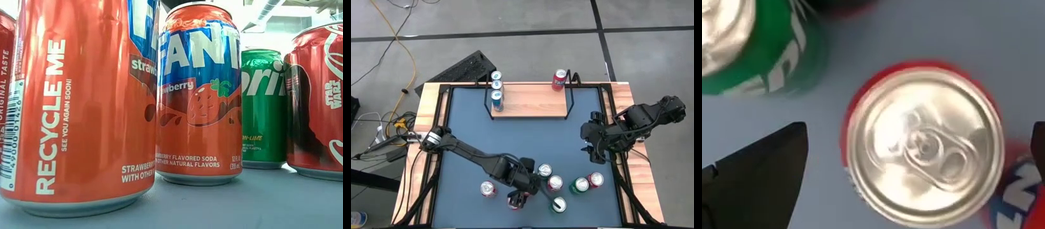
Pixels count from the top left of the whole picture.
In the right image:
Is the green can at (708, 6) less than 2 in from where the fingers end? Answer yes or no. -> No
